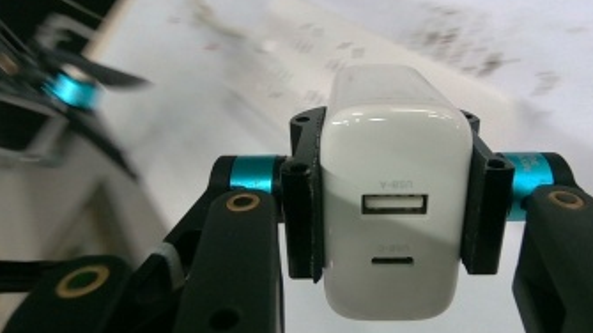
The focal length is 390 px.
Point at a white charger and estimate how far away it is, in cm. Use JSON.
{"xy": [397, 144], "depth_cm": 8.1}
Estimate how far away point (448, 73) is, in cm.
20.8
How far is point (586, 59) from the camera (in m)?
0.20
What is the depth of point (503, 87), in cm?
21.9
